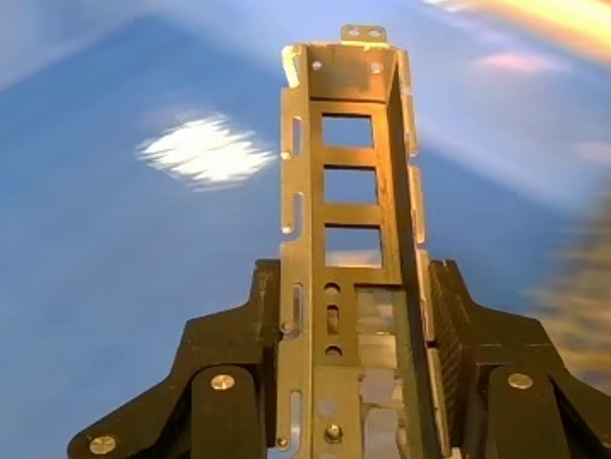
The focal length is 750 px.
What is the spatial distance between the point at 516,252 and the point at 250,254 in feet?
0.385

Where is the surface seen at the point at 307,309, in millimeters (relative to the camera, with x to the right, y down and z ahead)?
(0, 16, 152)

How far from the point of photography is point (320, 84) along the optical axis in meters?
0.193

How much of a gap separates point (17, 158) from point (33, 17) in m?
0.092

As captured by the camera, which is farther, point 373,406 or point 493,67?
point 493,67

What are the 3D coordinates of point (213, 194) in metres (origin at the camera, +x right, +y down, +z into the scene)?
(-0.042, -0.015, 0.342)

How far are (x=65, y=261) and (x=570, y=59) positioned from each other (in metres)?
0.232

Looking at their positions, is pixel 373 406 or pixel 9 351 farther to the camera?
pixel 9 351

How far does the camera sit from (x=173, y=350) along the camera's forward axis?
0.280 metres

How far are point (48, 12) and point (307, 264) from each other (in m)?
0.307

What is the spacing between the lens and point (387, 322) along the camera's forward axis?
154 millimetres

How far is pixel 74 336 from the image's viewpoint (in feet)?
0.922

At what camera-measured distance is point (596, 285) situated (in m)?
0.285

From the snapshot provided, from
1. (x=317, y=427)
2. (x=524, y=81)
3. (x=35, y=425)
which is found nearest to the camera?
(x=317, y=427)

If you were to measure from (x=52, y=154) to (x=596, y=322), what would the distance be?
0.816 ft

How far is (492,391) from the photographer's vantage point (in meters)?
0.114

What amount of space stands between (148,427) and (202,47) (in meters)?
0.344

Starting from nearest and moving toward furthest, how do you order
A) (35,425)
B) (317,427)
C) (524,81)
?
1. (317,427)
2. (35,425)
3. (524,81)

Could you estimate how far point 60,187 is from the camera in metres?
0.337

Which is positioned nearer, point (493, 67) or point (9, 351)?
point (9, 351)

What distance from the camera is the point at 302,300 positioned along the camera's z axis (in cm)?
15.4

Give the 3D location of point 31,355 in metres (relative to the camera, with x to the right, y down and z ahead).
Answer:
(-0.101, 0.047, 0.274)

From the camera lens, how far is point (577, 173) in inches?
13.55
